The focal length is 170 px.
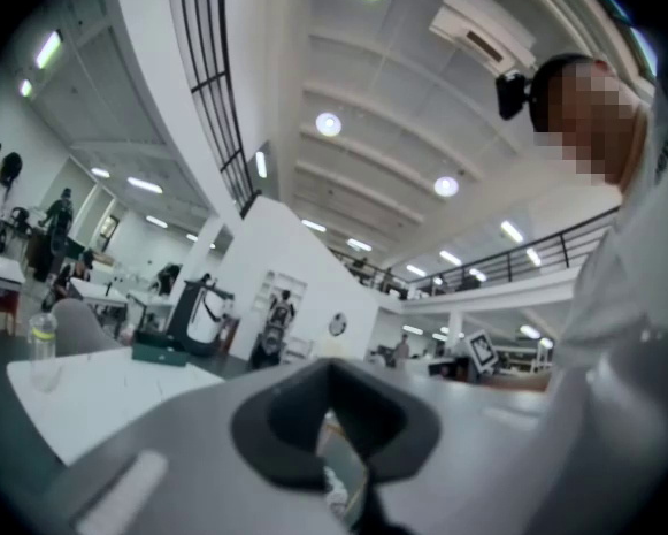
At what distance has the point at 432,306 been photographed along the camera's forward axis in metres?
4.585

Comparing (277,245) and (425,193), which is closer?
(277,245)

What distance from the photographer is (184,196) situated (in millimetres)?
2915

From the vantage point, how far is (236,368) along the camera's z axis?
220.3 cm

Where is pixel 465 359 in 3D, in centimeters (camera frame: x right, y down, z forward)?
(21.8, 15.0, 22.6)

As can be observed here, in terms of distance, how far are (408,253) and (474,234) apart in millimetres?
2710

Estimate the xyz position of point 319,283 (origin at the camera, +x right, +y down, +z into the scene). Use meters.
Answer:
(-0.347, 0.375, 3.984)

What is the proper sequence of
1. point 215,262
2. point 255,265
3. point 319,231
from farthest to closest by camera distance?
1. point 319,231
2. point 215,262
3. point 255,265

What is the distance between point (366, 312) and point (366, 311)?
1.13 inches

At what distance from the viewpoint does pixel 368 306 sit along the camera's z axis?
4221 mm

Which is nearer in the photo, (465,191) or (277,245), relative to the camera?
(277,245)

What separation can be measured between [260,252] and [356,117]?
14.757 ft

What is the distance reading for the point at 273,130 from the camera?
11.389 feet

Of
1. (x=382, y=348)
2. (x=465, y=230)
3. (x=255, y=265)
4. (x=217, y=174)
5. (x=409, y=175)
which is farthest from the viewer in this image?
(x=382, y=348)

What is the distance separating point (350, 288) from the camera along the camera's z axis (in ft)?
13.772

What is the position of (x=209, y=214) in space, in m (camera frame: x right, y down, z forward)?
(-2.751, -1.205, 3.259)

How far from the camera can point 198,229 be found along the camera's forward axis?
4780 millimetres

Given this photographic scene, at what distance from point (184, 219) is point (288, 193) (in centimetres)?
394.3

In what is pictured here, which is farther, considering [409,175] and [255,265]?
[409,175]

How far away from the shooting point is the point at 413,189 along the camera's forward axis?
551.6 cm

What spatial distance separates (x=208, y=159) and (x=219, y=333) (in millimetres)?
2827

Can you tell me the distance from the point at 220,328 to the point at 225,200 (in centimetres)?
237.0

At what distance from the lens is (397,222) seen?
23.361ft
